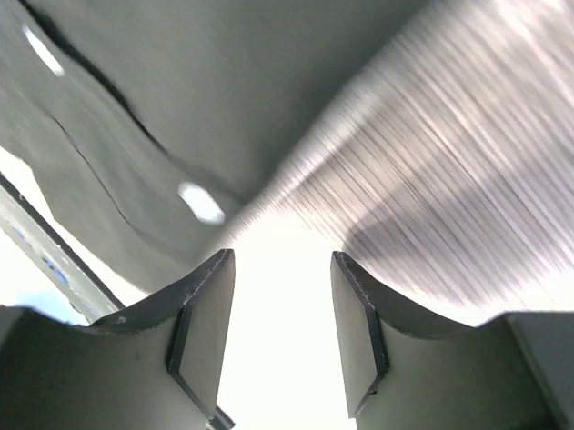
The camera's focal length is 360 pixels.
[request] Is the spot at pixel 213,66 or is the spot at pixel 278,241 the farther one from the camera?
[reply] The spot at pixel 278,241 is the farther one.
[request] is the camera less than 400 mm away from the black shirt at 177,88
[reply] yes
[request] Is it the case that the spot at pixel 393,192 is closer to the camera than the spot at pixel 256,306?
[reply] yes
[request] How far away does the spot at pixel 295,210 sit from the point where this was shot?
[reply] Depth: 154 mm.
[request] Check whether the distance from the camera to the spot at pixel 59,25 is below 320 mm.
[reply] yes
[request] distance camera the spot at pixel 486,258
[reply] 119 mm from the camera.
